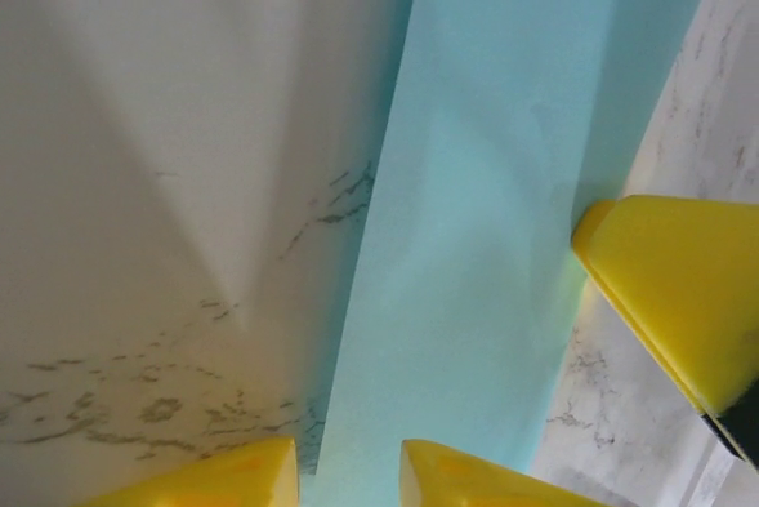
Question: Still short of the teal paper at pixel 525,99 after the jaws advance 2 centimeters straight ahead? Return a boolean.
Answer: True

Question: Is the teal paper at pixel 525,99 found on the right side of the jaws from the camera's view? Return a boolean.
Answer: True

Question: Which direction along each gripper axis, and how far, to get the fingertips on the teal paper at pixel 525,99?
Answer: Right: 3.5 centimeters / up: 5.9 centimeters / forward: 4.2 centimeters

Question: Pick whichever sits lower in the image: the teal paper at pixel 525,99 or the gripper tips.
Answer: The gripper tips

